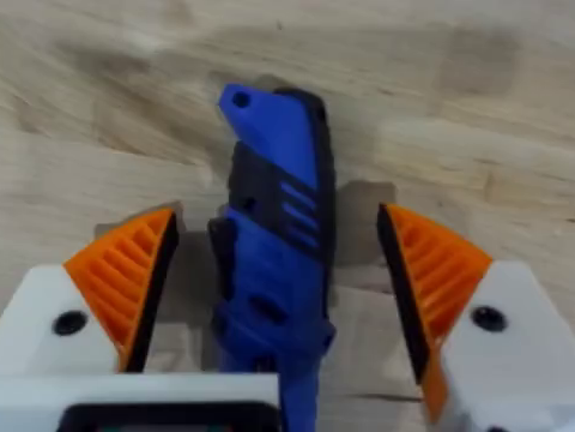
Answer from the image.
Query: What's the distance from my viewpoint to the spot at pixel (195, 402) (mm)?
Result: Roughly 109 mm from the viewpoint.
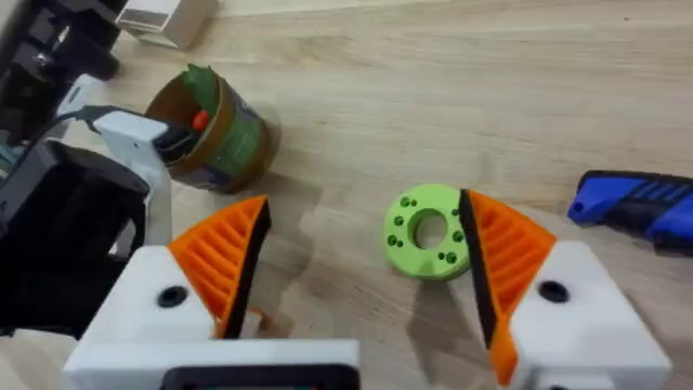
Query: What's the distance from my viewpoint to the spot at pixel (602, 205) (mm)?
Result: Roughly 286 mm from the viewpoint.
